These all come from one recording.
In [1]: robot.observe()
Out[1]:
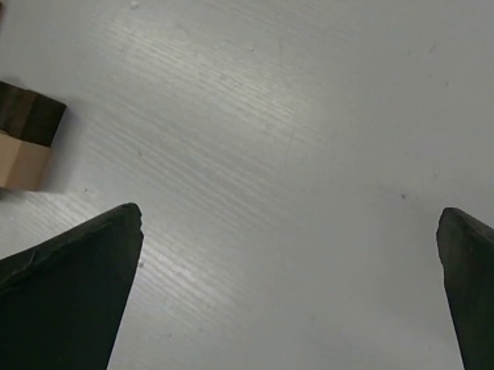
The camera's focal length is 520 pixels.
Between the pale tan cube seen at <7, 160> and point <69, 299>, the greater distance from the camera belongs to the pale tan cube seen at <7, 160>.
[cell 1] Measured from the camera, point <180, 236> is 322 millimetres away.
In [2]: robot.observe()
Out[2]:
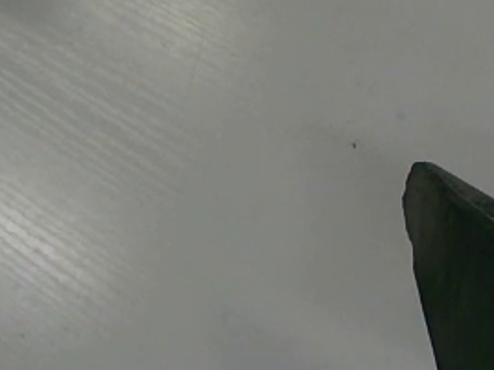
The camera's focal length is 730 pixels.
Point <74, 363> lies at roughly 309 millimetres from the camera.
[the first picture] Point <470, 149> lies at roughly 283 millimetres from the camera.
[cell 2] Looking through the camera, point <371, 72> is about 297 millimetres away.
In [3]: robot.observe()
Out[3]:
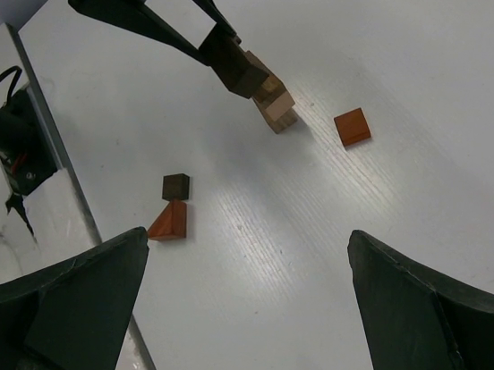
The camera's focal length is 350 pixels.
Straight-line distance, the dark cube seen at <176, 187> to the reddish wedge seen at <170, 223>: 48 millimetres.
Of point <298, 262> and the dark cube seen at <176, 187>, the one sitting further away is the dark cube seen at <176, 187>.
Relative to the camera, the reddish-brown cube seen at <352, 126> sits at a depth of 358 millimetres.
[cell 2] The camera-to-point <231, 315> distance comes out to 302 millimetres.
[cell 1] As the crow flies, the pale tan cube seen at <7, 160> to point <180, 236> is 111 millimetres.
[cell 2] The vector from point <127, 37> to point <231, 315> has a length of 124 millimetres.
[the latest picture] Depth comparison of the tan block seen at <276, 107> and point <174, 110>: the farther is point <174, 110>.
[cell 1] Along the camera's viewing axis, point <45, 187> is 348 millimetres out.
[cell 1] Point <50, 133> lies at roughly 346 millimetres from the camera.
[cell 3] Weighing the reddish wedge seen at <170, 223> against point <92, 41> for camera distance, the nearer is the reddish wedge seen at <170, 223>.
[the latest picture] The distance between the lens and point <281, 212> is 380 millimetres.
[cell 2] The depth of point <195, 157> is 304 millimetres.
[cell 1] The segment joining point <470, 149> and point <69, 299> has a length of 240 millimetres.
